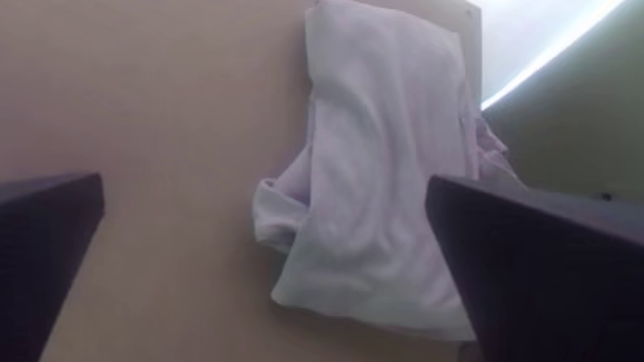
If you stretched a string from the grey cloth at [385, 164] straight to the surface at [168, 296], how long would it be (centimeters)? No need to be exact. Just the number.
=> 19
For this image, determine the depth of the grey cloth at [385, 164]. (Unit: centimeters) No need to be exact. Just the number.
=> 42
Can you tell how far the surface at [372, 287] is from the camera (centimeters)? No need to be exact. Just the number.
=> 39
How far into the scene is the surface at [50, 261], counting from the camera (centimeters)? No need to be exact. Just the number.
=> 8
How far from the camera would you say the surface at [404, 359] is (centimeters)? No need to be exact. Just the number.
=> 43
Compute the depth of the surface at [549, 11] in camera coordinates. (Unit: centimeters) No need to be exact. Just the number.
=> 84
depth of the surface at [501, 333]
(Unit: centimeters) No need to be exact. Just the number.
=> 9
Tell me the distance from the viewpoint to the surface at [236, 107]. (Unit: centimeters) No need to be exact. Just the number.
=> 44
